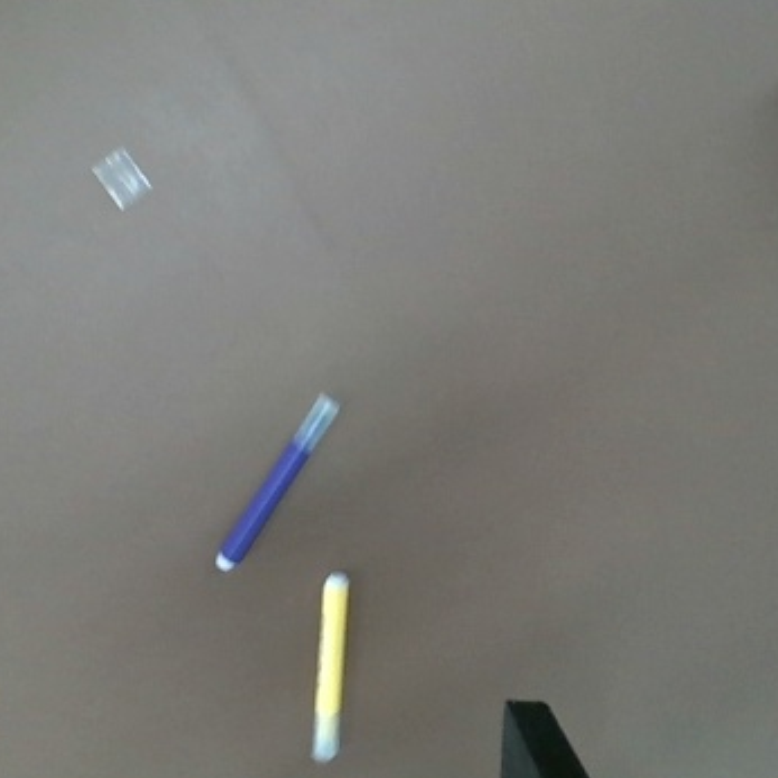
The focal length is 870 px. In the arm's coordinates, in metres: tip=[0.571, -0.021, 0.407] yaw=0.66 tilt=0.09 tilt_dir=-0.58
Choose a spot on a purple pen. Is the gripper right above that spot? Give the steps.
Purple pen: at (288, 464)
Going straight down, the gripper lands at: (269, 377)
Error right in the picture ≈ 0.011 m
Error up in the picture ≈ -0.058 m
Picture right, in the arm's axes = (cos(yaw), sin(yaw)) = (cos(0.66), sin(0.66)) = (0.790, 0.613)
Picture up, in the arm's axes = (-sin(yaw), cos(yaw)) = (-0.613, 0.790)
Move = error right * picture right + error up * picture up = 0.011 * (0.790, 0.613) + (-0.058) * (-0.613, 0.790) = (0.044, -0.039) m
Goal = tip + move = (0.571, -0.021) + (0.044, -0.039) = (0.615, -0.060) m
Distance to move = sqrt(0.044^2 + (-0.039)^2) = 0.059 m
Lined up (within 0.02 m)? 0.059 >= 0.02, so no
